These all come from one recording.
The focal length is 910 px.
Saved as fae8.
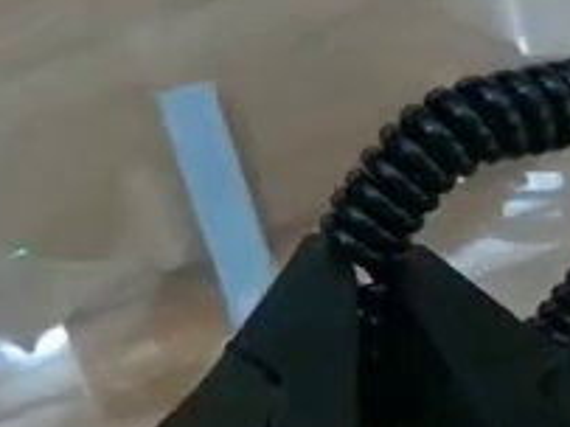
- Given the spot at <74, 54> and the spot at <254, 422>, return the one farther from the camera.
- The spot at <74, 54>
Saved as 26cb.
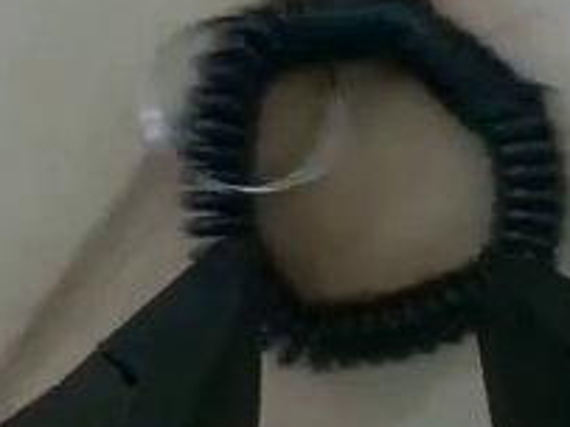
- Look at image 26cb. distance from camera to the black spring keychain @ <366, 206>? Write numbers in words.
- Fourteen centimetres
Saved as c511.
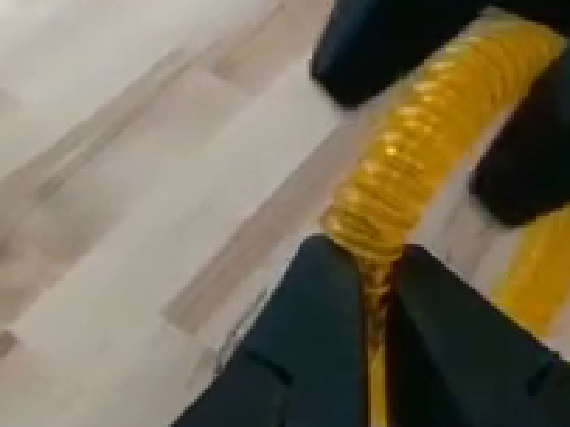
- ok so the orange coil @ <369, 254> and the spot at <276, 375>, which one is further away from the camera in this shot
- The orange coil @ <369, 254>
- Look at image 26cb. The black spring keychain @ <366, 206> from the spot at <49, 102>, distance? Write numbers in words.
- Five centimetres
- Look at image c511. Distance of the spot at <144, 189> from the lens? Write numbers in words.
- Forty-five centimetres
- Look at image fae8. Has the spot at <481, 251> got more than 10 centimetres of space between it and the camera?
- Yes
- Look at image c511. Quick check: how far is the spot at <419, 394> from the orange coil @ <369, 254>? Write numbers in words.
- Two centimetres
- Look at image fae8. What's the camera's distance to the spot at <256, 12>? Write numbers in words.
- Sixteen centimetres
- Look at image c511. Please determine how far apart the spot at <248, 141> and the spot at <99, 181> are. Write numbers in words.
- Eight centimetres
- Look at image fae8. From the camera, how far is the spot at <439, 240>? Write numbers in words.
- Seventeen centimetres
